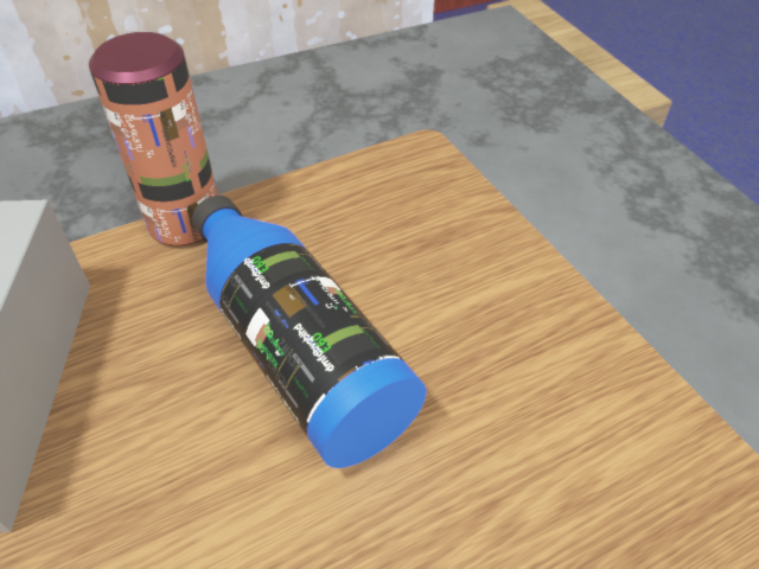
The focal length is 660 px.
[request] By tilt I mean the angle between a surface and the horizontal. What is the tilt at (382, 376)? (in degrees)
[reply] 14
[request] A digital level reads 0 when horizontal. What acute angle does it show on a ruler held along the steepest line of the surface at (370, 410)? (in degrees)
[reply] 90
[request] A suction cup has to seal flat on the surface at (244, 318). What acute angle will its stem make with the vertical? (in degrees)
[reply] 60
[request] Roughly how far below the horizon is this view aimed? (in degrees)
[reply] 49
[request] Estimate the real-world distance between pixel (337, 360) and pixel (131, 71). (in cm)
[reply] 19.6
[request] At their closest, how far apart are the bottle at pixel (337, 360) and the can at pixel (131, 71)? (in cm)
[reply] 1.1
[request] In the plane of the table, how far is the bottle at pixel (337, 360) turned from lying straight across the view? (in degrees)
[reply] 55
